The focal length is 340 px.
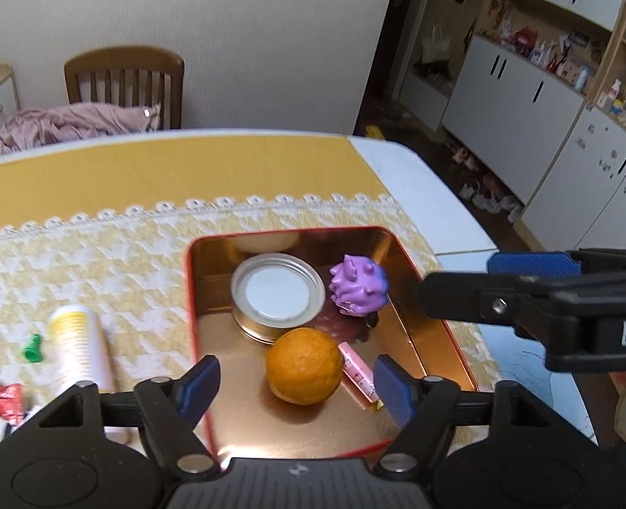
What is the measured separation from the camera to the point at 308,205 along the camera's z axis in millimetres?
417

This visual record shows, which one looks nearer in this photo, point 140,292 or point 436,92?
point 140,292

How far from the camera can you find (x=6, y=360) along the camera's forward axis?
8.00 inches

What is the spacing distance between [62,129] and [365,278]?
0.948 meters

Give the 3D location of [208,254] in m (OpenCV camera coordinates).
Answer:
(-0.087, 0.000, 0.278)

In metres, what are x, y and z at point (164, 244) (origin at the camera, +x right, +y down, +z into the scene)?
(-0.151, -0.012, 0.332)

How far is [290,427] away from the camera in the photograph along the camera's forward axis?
0.763 feet

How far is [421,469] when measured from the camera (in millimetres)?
55

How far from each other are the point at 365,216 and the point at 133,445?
353 millimetres

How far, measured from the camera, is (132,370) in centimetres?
23.7

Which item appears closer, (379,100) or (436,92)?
(436,92)

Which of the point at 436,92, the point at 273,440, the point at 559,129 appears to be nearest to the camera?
the point at 273,440

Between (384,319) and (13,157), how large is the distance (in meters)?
0.602

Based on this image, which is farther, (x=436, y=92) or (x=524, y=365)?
(x=436, y=92)

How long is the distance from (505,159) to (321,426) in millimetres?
2254

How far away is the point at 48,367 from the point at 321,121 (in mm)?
1289

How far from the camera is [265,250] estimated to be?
29.9 cm

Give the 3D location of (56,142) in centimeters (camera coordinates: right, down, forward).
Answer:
(-69.8, -32.5, 72.2)

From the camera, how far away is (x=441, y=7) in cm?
225.5

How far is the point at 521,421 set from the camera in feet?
0.242

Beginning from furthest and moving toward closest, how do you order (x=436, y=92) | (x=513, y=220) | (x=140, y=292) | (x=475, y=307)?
(x=436, y=92) > (x=513, y=220) > (x=140, y=292) > (x=475, y=307)

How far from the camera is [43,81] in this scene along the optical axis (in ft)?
2.556

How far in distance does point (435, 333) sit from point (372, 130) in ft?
5.183
